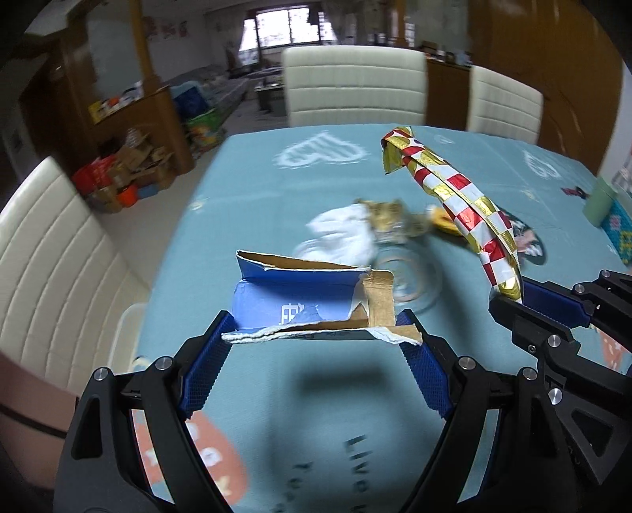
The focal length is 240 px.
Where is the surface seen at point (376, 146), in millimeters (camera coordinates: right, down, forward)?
(117, -204, 428)

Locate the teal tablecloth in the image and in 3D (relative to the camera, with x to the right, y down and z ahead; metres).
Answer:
(245,197), at (-0.104, -0.083, 0.345)

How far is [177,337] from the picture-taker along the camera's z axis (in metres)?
0.21

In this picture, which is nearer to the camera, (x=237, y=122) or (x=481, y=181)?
(x=481, y=181)

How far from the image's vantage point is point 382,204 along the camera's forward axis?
0.863 feet

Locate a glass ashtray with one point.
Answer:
(407, 276)

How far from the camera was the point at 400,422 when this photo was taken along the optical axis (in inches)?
5.89

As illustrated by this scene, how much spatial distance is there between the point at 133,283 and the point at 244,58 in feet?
19.36

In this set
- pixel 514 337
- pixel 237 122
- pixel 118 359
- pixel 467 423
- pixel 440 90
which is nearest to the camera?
pixel 467 423

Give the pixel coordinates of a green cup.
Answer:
(600, 205)

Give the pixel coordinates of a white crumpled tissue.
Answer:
(343,233)

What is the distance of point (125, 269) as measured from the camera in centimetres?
49.6

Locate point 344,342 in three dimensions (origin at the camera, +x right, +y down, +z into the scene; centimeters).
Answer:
(2.6, 7.8, 20.0)

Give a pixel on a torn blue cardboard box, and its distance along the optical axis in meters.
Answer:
[304, 300], 0.120 meters

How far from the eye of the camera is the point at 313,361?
19.2 centimetres

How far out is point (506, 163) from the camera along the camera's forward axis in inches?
15.72

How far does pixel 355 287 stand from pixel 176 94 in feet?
9.24

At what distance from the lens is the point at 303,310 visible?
118 millimetres

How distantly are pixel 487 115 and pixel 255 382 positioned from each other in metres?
0.95

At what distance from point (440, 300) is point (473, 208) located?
5.04 inches

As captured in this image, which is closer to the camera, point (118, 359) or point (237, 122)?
point (118, 359)

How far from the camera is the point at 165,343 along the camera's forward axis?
203 mm
